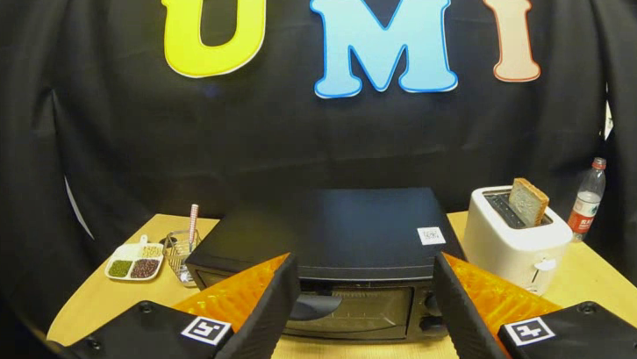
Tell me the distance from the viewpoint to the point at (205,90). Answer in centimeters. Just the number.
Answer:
64.4
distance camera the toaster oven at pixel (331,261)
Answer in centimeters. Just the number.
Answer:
30.3
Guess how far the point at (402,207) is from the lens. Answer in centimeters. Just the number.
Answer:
41.2
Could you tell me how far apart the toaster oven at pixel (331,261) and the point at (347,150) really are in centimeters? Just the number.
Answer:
42.9
